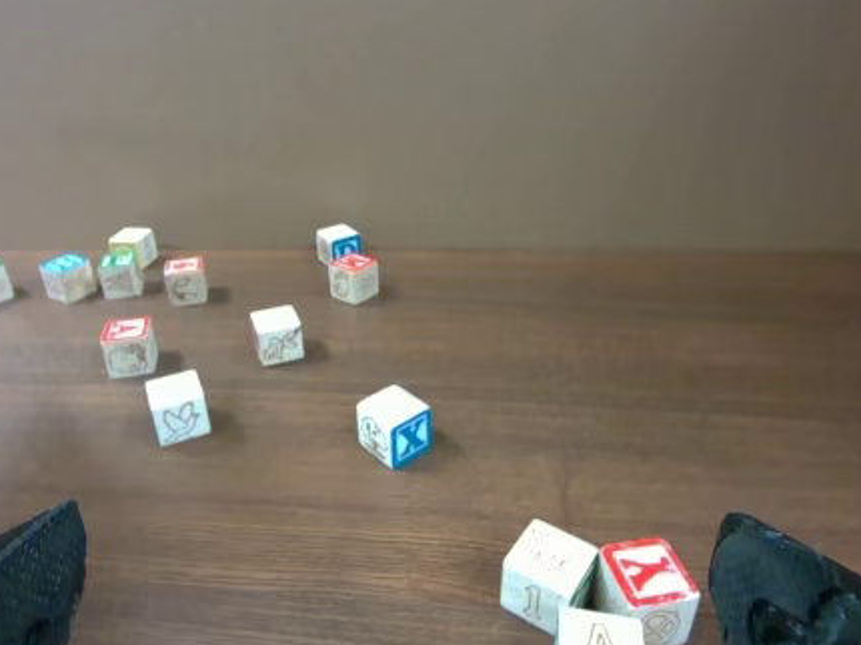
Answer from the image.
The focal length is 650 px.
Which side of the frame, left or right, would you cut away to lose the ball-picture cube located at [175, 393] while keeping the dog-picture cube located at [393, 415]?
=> left
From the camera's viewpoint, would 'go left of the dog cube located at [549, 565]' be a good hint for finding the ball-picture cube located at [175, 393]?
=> yes
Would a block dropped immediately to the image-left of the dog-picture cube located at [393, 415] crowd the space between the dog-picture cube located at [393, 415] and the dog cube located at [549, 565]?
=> no
